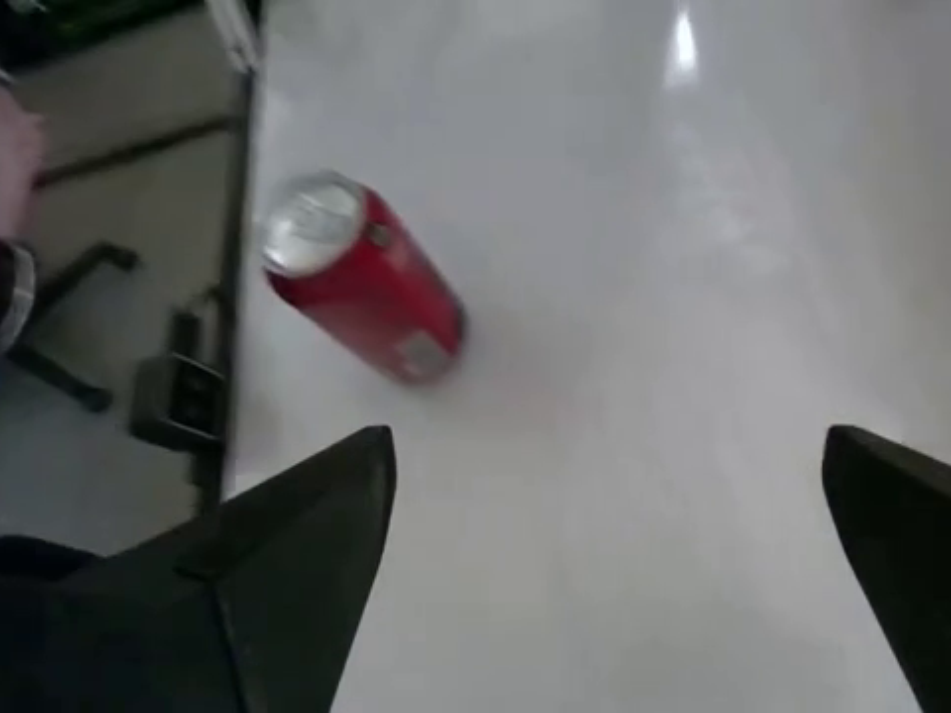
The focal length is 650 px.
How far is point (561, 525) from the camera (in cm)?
33.1
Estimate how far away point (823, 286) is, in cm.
34.7
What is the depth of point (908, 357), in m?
0.322
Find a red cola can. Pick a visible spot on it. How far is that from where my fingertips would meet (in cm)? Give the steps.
Where the fingertips would meet: pixel (614, 467), depth ≈ 10.9 cm
Red cola can: pixel (351, 274), depth ≈ 28.1 cm
Forward = object depth - fingertip depth = 28.1 - 10.9 = 17.2 cm
Right of the fingertips ≈ -9.7 cm
Down from the fingertips ≈ -5.4 cm
Total distance = √(forward² + right² + down²) = √(17.2² + (-9.7)² + (-5.4)²) = 20.5 cm
